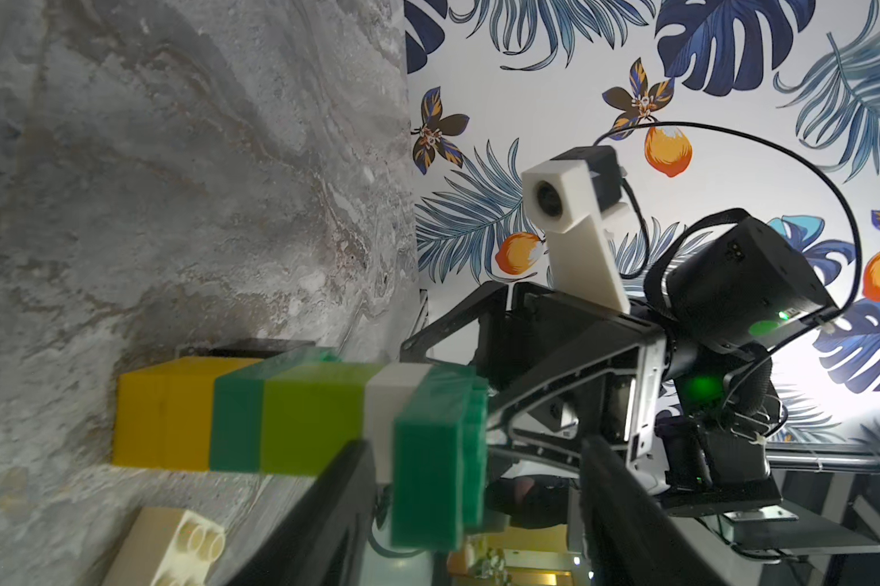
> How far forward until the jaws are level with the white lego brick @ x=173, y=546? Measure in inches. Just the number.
0.8
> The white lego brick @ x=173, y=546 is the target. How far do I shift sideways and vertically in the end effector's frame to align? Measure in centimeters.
left 11.7 and down 7.6
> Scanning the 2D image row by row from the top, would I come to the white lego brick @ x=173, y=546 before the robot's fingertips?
no
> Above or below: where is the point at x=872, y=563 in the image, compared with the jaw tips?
below
